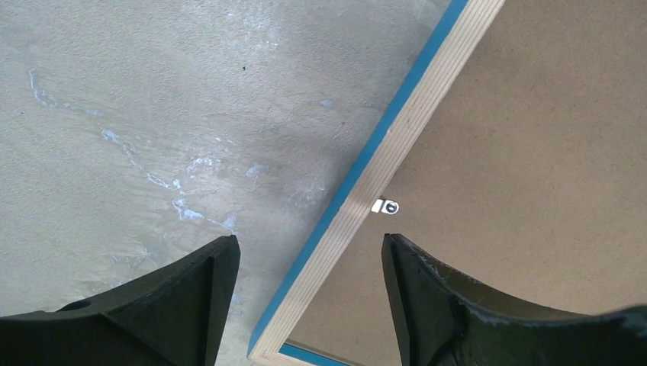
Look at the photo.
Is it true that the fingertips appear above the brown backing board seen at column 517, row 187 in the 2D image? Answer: No.
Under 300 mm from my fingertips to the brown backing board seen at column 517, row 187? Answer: Yes.
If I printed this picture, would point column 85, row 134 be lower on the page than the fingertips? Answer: No.
